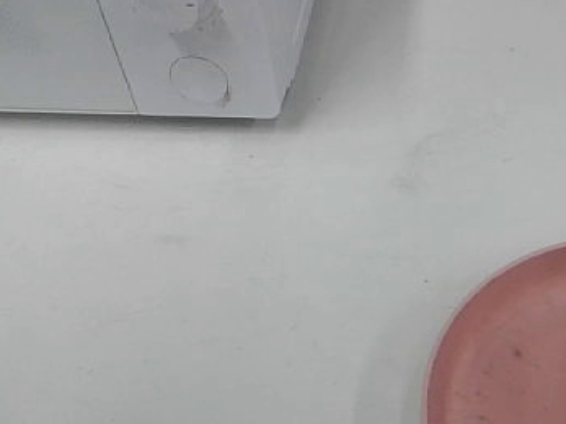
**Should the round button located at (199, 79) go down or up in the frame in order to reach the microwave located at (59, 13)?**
up

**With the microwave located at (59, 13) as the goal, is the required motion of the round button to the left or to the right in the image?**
left

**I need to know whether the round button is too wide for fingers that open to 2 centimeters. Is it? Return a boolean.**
true

